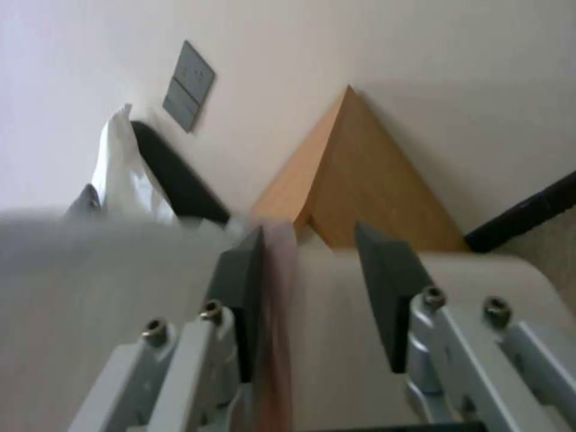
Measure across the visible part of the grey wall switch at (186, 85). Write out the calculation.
Physical span: about 9.8 cm
Edge pixels: (171, 80), (207, 93)
Apparent span = sqrt((207 - 171)^2 + (93 - 80)^2) = 38 px
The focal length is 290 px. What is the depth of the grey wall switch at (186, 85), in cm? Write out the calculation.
Distance from the camera = focal length * physical span / apparent span = 290 * 9.8 / 38 = 74.8 cm
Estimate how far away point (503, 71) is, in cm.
50.9
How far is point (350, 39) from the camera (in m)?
0.560
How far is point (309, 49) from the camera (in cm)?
59.1
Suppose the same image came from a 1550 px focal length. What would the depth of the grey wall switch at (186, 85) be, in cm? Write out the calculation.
Distance from the camera = focal length * physical span / apparent span = 1550 * 9.8 / 38 = 399.7 cm
